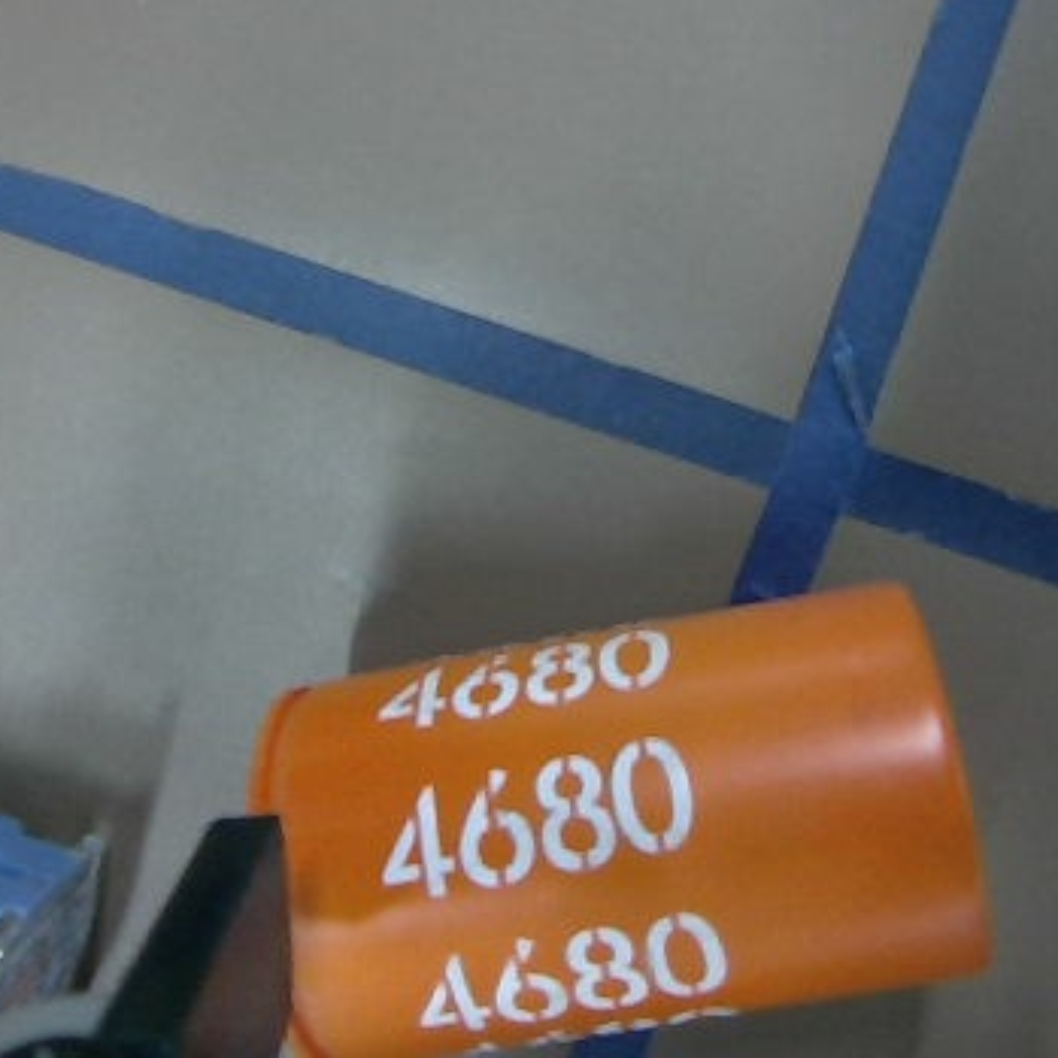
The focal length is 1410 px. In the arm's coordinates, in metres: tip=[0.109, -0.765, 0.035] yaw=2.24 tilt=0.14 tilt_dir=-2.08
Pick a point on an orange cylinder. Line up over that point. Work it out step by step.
Orange cylinder: at (632, 832)
Going straight down, the gripper lands at: (702, 840)
Gap right in the image ≈ -0.008 m
Gap up in the image ≈ 0.004 m
Image right, in the arm's axes = (cos(yaw), sin(yaw)) = (cos(2.24), sin(2.24)) = (-0.620, 0.784)
Image up, in the arm's axes = (-sin(yaw), cos(yaw)) = (-0.784, -0.620)
Move = gap right × image right + gap up × image up = -0.008 × (-0.620, 0.784) + 0.004 × (-0.784, -0.620) = (0.002, -0.009) m
Target = tip + move = (0.109, -0.765) + (0.002, -0.009) = (0.111, -0.774) m
Distance to move = √(0.002² + (-0.009)²) = 0.009 m
Lined up already (within 0.02 m)? 0.009 < 0.02, so yes
